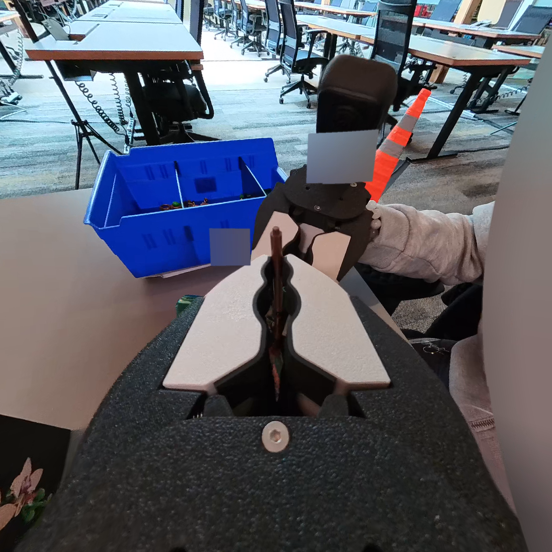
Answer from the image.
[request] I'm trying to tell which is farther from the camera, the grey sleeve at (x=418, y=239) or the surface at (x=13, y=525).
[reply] The grey sleeve at (x=418, y=239).
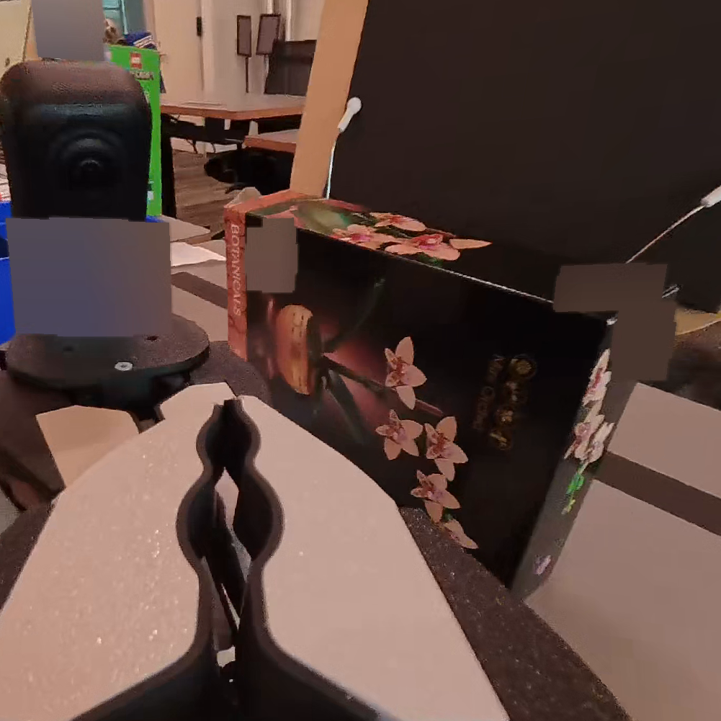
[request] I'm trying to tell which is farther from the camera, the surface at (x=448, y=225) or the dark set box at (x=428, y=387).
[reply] The surface at (x=448, y=225).
